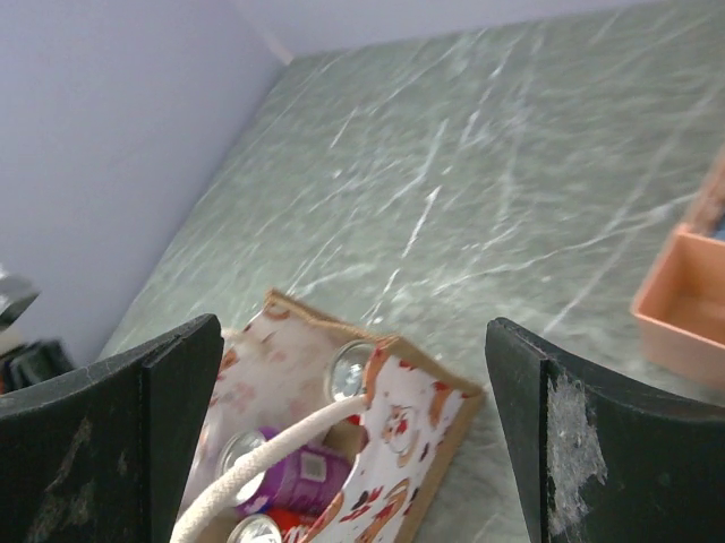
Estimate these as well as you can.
**Depth to point [691, 125], please. (Unit: inches)**
approx. 15.8 inches

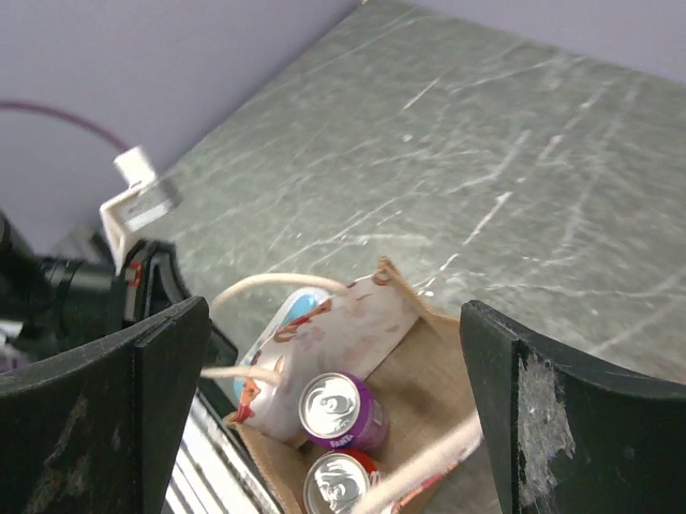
**Depth to point [153, 224], please. (Unit: inches)**
approx. 27.1 inches

